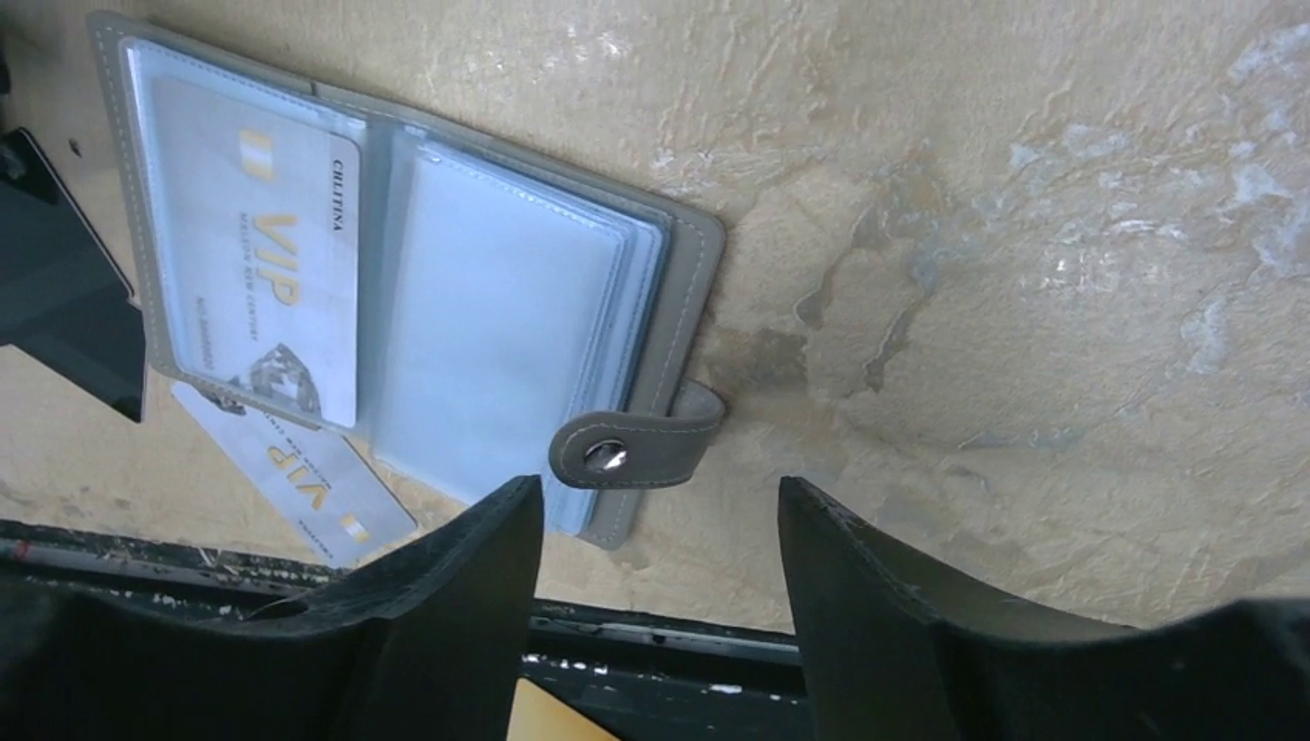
[request] If the camera had to face the grey card holder at pixel [416, 289] squarely, which way would it rotate, right or left?
[reply] left
[request] Which of the image's two halves, right or left, should you print if you want the part of the grey card holder at pixel [416, 289] in the print?
[reply] left
[request] If a pan meant to centre the silver VIP card at pixel [252, 169] went the wrong way, which edge of the view would the silver VIP card at pixel [252, 169] drift toward, right or left?
[reply] left
